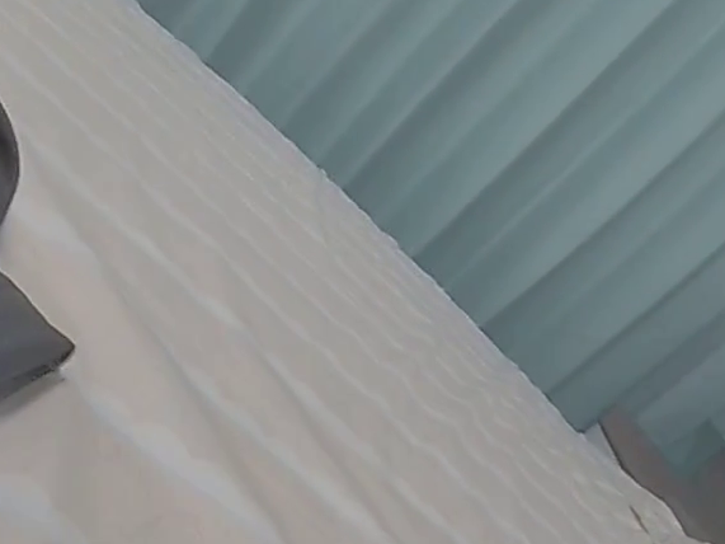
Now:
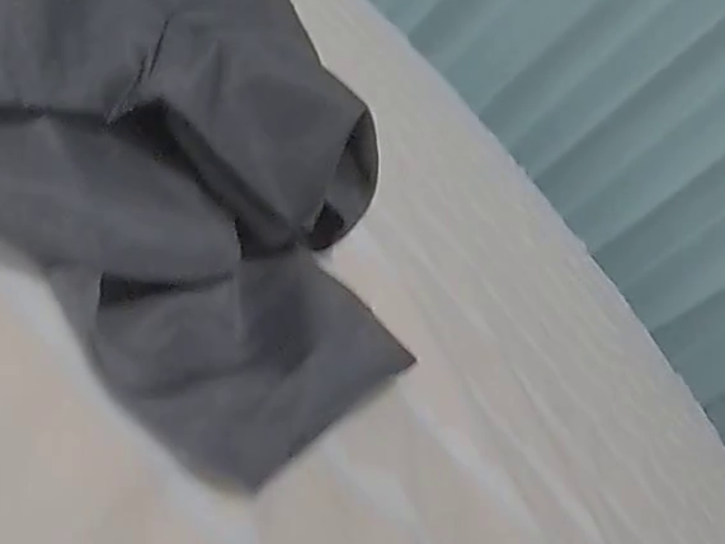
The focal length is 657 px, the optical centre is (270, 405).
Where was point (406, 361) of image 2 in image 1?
[64, 348]
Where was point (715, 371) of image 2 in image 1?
[558, 353]
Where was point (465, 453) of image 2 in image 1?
[170, 449]
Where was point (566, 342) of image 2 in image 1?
[355, 329]
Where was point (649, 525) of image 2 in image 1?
[459, 511]
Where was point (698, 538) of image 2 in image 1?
[532, 519]
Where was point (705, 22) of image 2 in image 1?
[506, 8]
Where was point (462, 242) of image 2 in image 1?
[219, 233]
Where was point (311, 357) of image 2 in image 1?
out of view
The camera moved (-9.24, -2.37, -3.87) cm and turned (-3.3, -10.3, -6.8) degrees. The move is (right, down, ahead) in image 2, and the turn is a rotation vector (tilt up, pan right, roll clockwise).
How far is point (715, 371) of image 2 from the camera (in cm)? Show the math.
In image 1: (558, 353)
Lens distortion: too large to triangulate
Depth ≈ 123.7 cm
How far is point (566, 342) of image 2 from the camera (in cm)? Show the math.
In image 1: (355, 329)
Lens distortion: too large to triangulate
Depth ≈ 57.3 cm
